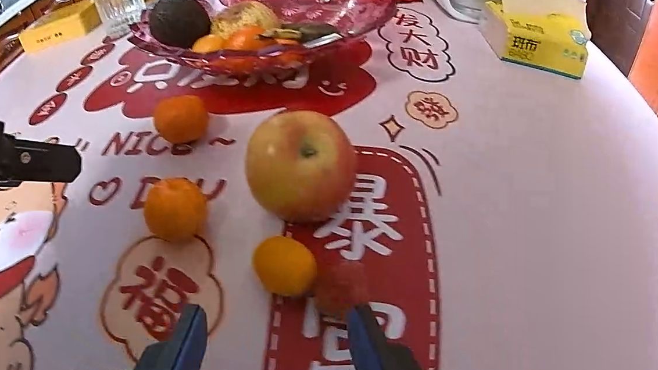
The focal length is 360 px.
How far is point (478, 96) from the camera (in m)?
0.294
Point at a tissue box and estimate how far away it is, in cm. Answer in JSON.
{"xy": [70, 22], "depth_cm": 49.5}
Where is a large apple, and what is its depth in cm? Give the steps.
Pixel: (299, 154)
Edges: (300, 110), (300, 222)
Size in pixels = 222 − 110 = 112 px
Physical size ≈ 6.4 cm
Depth = focal length × physical size ÷ size in pixels = 360 × 6.4 ÷ 112 = 20.6 cm
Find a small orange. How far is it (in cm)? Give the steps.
Pixel: (176, 204)
Edges: (175, 178), (175, 242)
Size in pixels = 242 − 178 = 64 px
Physical size ≈ 3.9 cm
Depth = focal length × physical size ÷ size in pixels = 360 × 3.9 ÷ 64 = 21.9 cm
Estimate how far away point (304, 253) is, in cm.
18.3
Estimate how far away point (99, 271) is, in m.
0.216
